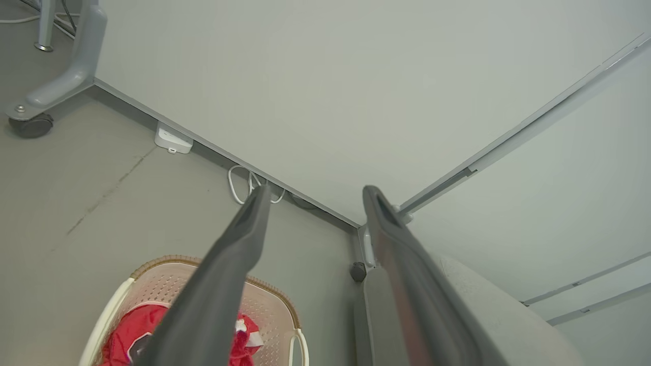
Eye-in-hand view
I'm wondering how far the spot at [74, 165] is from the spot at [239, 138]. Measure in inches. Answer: approximately 14.3 in
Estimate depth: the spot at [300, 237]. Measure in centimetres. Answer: approximately 81.8 cm
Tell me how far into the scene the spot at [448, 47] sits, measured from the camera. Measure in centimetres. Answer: approximately 55.4 cm
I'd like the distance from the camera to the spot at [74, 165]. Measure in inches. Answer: approximately 20.0 in
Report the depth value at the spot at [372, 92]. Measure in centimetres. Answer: approximately 62.0 cm
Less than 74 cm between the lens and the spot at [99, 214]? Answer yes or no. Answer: yes
